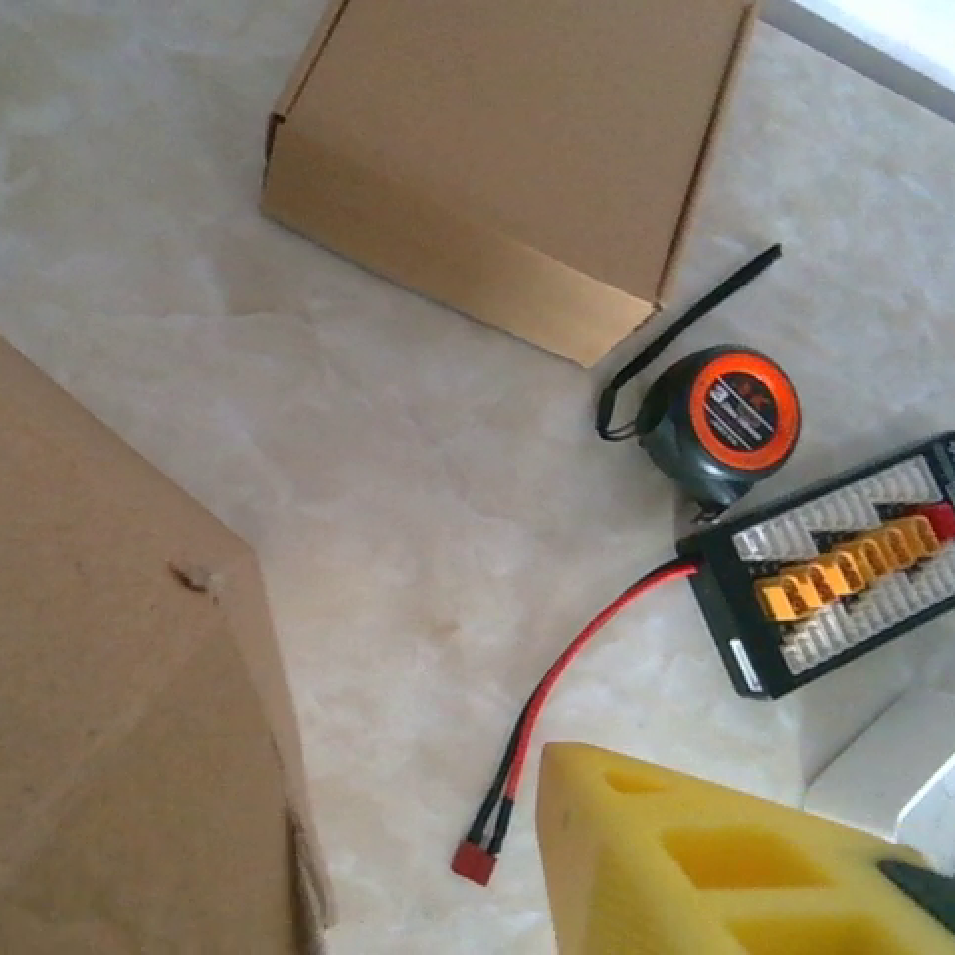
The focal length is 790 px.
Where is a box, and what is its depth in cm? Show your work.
Location: (498, 154)
Opposite edges: (297, 67), (698, 192)
Apparent size = √((698 - 297)² + (192 - 67)²) = 420 px
Physical size ≈ 15.3 cm
Depth = focal length · physical size / apparent size = 790 · 15.3 / 420 = 28.8 cm
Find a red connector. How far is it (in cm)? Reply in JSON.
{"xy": [472, 864], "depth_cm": 26.9}
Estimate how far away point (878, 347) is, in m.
0.360
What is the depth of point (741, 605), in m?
0.298
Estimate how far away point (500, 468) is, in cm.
30.7
